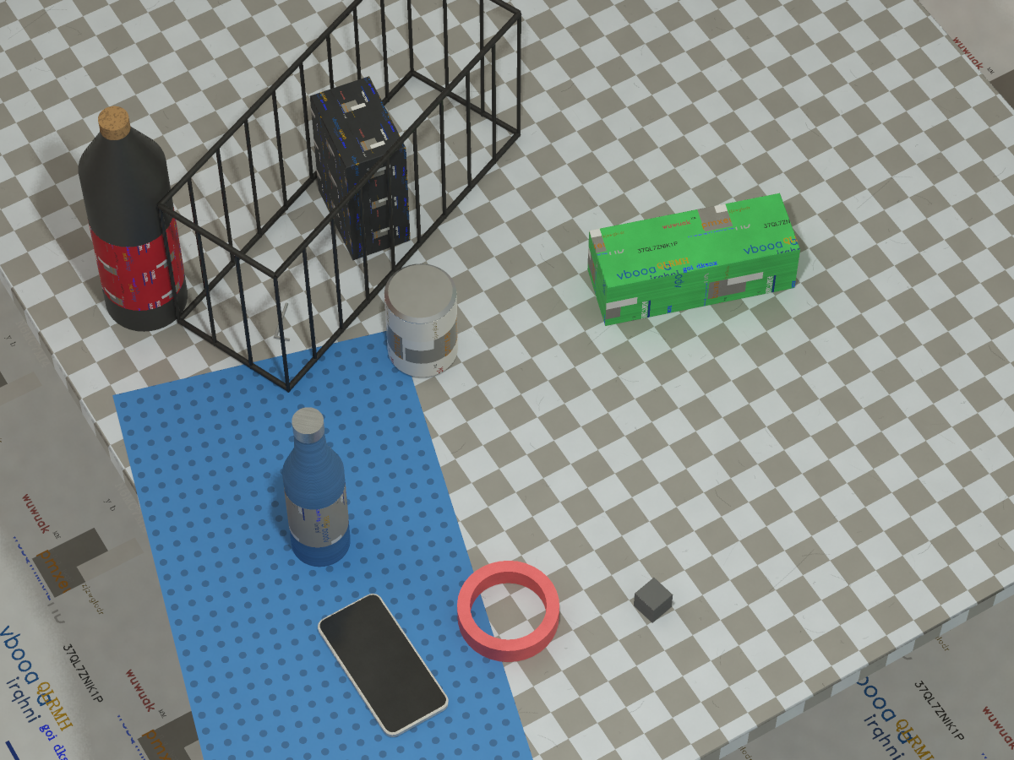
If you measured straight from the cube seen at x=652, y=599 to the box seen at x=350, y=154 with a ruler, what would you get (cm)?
Estimated: 56 centimetres.
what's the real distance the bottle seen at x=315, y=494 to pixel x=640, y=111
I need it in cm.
Estimated: 68 centimetres.
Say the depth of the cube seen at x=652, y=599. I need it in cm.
Roughly 287 centimetres.
